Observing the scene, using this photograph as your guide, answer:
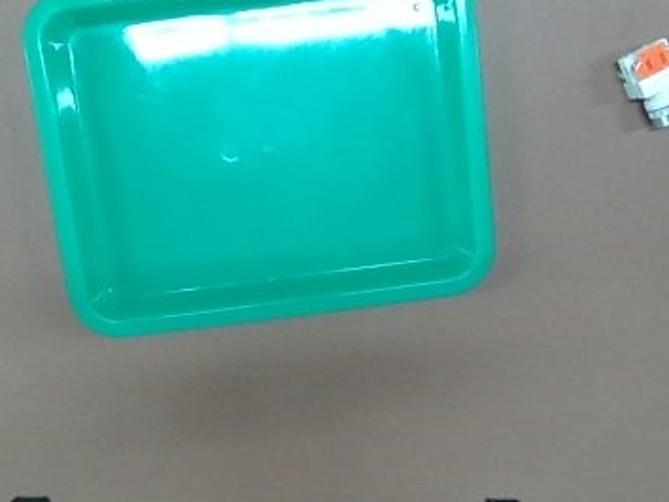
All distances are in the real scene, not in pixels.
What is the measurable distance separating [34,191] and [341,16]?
27.8cm

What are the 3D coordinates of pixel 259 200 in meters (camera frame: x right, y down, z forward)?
(-0.060, -0.040, 0.584)

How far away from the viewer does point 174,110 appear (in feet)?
1.86

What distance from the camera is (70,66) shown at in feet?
1.82

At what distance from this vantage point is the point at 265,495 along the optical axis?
2.066ft

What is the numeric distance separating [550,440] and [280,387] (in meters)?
0.24

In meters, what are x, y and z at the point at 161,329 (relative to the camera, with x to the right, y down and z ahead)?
(-0.136, 0.062, 0.573)

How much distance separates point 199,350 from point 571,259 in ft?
1.04

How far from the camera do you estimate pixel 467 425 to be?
2.066 ft

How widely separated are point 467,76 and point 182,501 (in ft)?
1.39

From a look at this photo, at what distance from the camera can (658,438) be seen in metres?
0.64

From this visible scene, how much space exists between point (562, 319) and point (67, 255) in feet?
1.33

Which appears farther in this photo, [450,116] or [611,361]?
[611,361]

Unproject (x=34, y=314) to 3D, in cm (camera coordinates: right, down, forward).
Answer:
(-24.4, 5.2, 59.0)

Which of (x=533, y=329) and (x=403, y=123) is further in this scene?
(x=533, y=329)

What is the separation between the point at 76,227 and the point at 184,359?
0.458ft

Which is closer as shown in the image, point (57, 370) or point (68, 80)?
point (68, 80)

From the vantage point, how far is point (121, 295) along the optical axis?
58.8 cm

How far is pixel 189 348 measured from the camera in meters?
0.60

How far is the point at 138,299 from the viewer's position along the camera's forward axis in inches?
23.18

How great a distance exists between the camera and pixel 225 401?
2.010ft
